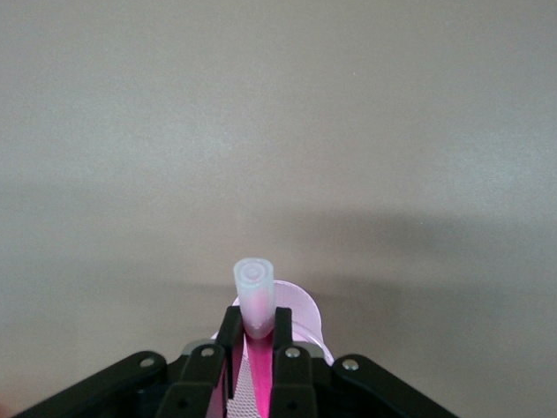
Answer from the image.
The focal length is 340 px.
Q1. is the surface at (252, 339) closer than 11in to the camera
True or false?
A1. true

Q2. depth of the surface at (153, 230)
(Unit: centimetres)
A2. 29.9cm

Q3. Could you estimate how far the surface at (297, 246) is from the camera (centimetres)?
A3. 29.5cm

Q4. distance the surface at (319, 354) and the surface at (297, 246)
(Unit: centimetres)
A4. 16.1cm

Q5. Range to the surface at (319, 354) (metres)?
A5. 0.136m

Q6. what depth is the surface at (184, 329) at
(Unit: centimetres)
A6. 30.4cm

